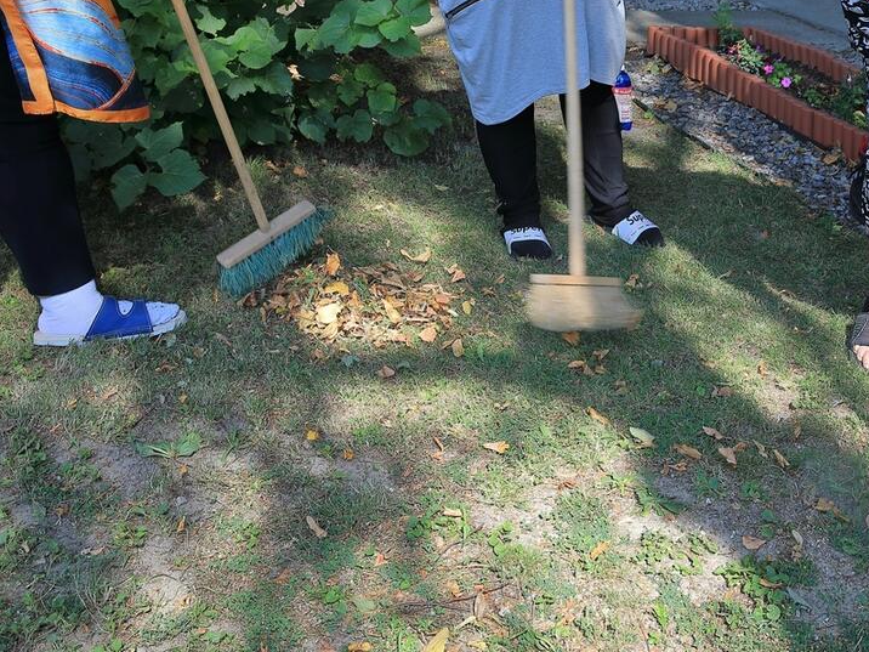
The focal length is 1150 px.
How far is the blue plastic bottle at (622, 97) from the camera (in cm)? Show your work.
Endpoints: (621, 69), (626, 133)
Real size ≈ 26.2 cm
Apparent size = √((626 − 621)² + (133 − 69)²) = 64 px
Depth = focal length × real size / apparent size = 1150 × 26.2 / 64 = 470.8 cm
